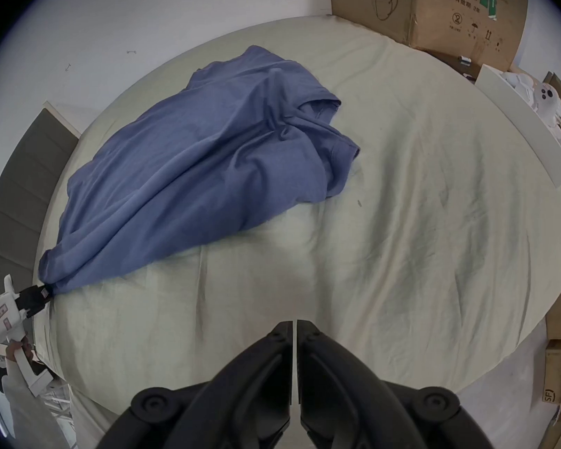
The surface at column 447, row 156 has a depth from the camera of one hundred fifty-five millimetres.
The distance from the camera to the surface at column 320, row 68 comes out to two hundred sixty millimetres.
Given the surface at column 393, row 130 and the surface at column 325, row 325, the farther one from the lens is the surface at column 393, row 130.
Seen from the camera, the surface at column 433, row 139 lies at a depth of one hundred sixty-seven millimetres.
